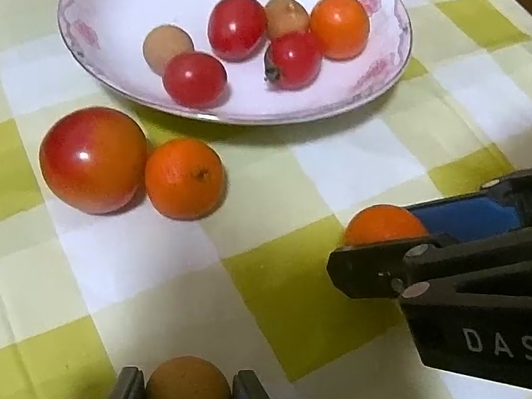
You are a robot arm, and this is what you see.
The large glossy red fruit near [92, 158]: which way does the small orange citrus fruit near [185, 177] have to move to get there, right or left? left
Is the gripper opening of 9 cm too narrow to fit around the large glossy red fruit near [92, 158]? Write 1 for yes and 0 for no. 0
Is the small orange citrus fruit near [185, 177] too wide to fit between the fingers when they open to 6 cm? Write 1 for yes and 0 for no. 0
